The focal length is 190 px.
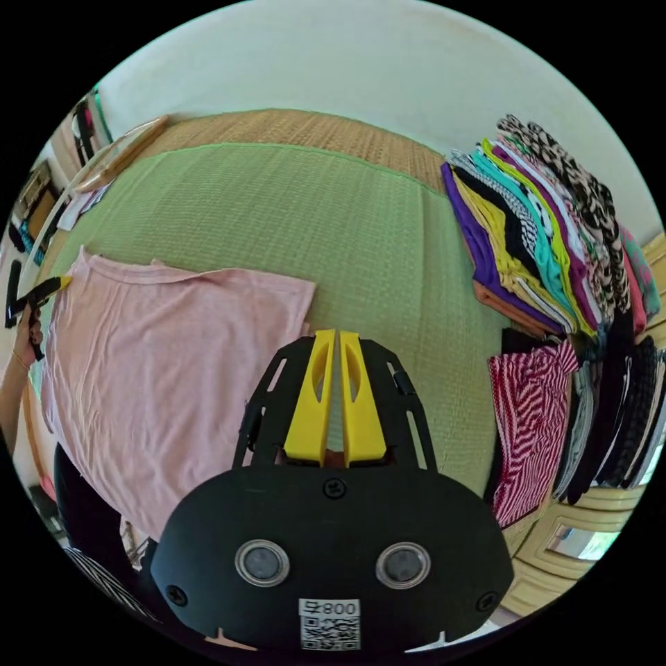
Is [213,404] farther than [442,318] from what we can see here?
No

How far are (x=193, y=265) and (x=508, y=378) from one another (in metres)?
0.599

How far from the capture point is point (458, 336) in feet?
0.981

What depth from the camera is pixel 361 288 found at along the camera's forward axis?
28.9 centimetres

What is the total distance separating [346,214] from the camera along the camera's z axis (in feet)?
1.039

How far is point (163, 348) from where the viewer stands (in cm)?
21.7

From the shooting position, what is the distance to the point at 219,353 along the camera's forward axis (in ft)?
0.757

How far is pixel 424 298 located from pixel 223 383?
327mm

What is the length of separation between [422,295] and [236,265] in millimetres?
304

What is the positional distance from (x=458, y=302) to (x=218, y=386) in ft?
1.343

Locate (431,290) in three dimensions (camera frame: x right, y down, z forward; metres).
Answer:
(0.164, -0.084, 0.307)

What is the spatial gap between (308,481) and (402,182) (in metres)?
0.548

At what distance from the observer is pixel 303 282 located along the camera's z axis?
276 millimetres

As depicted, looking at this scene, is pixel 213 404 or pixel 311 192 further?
pixel 311 192

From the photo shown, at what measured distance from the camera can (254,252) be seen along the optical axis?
27.6cm

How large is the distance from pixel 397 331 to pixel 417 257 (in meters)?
0.151

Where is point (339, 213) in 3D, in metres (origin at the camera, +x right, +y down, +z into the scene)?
(0.006, -0.231, 0.315)

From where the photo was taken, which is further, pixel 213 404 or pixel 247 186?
pixel 247 186

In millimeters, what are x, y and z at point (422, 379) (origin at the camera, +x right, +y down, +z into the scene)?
(130, 60, 273)

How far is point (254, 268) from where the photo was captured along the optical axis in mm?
272

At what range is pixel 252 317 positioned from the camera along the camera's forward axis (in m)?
0.248
